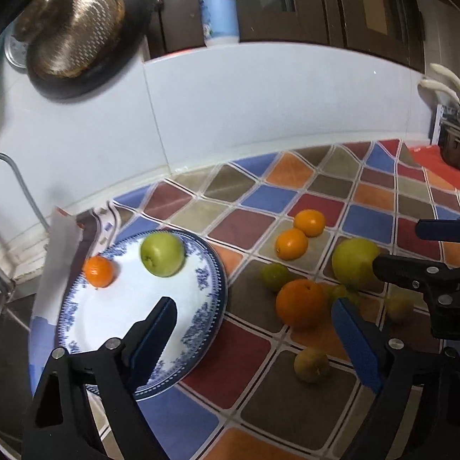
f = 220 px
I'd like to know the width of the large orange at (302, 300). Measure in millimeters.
41 mm
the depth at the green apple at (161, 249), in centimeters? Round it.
21 cm
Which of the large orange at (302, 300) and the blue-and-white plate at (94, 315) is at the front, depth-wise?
the large orange
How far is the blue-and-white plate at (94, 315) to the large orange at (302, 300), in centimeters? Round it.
23 cm
